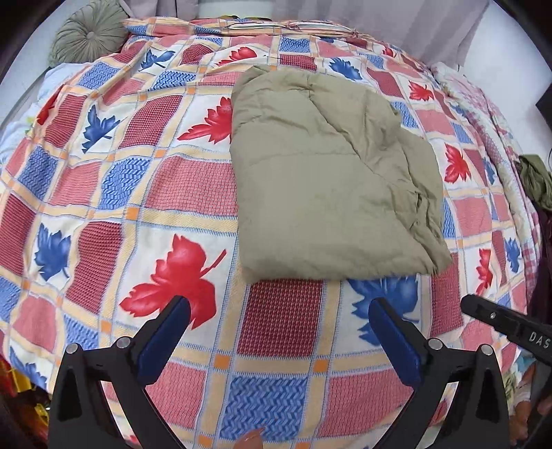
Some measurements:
Prompt: Judging from the image, how far is the point at [331, 180] from pixel [279, 66], in cm?
Response: 41.2 cm.

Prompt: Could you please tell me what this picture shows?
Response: An olive-grey piece of clothing lies on a patchwork quilt with red and blue leaf patterns, with black gripper fingers in the foreground.

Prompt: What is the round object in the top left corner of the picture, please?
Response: A pleated grey-green cushion

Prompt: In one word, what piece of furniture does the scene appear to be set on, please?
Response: Bed

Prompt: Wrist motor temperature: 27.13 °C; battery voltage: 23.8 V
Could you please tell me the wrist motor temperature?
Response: The wrist motor temperature is 27.13 °C.

